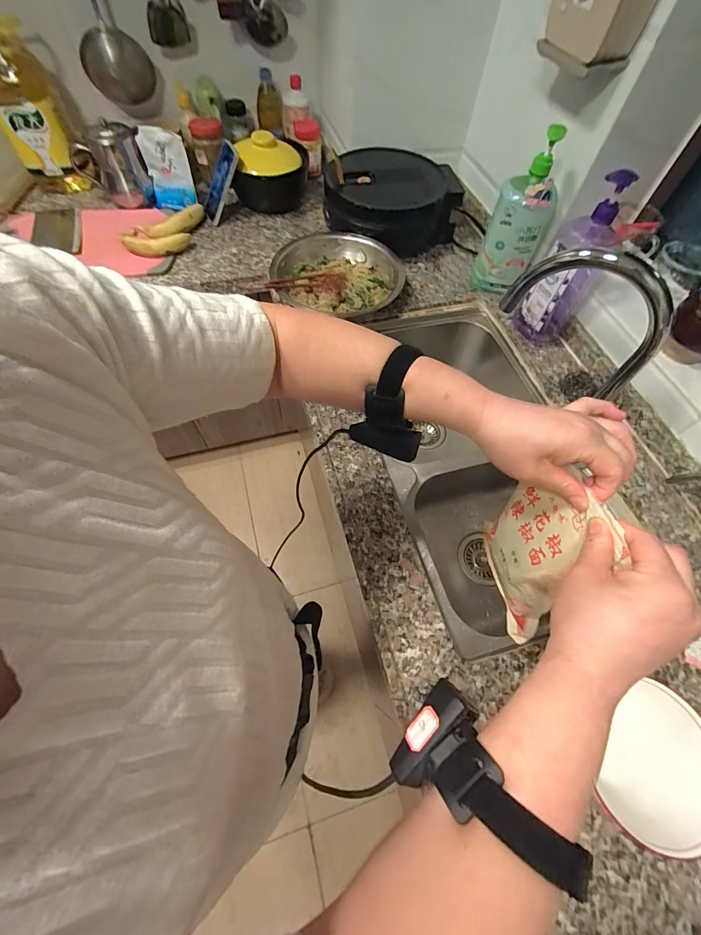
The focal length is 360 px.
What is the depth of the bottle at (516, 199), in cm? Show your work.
Edge pixels: (559, 123), (492, 291)
Physical span: about 37.7 cm
Span in the image = sqrt((559 - 492)^2 + (291 - 123)^2) = 181 px
Distance from the camera = focal length * physical span / span in the image = 360 * 37.7 / 181 = 75.0 cm
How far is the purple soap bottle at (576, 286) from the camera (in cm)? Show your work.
Edge pixels: (628, 169), (529, 340)
Physical span: about 37.3 cm
Span in the image = sqrt((628 - 529)^2 + (340 - 169)^2) = 198 px
Distance from the camera = focal length * physical span / span in the image = 360 * 37.3 / 198 = 67.8 cm
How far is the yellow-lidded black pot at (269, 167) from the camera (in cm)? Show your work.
Edge pixels: (267, 131), (267, 214)
Physical span: about 21.7 cm
Span in the image = 214 - 131 = 83 px
Distance from the camera = focal length * physical span / span in the image = 360 * 21.7 / 83 = 94.1 cm
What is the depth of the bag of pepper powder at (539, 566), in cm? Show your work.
Edge pixels: (506, 626), (624, 531)
Physical span: about 14.7 cm
Span in the image = sqrt((624 - 506)^2 + (626 - 531)^2) = 151 px
Distance from the camera = focal length * physical span / span in the image = 360 * 14.7 / 151 = 35.0 cm
